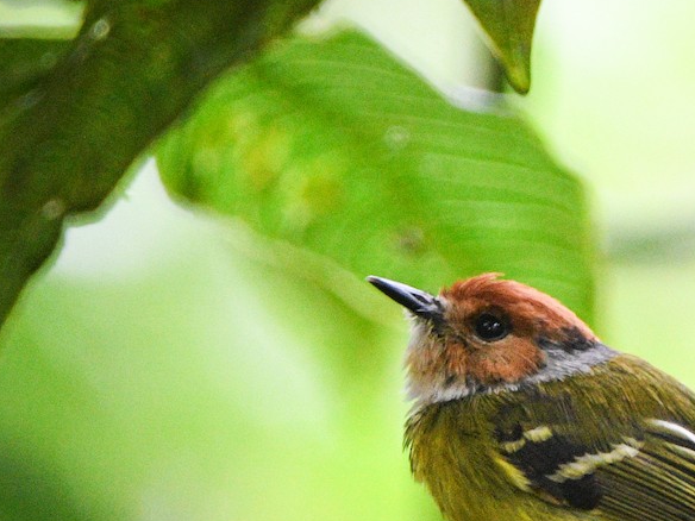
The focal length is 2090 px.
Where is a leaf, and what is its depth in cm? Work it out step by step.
Position in the image: (380, 173)
Edges: (192, 113), (590, 237)
Span in the image = √((590 − 192)² + (237 − 113)²) = 417 px
True span ≈ 6.2 cm
Depth = focal length × true span ÷ span in the image = 2090 × 6.2 ÷ 417 = 31.1 cm
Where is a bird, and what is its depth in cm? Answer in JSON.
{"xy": [577, 457], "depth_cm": 31.9}
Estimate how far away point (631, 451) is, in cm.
31.0
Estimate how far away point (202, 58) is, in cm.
27.6
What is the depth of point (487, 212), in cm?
30.3
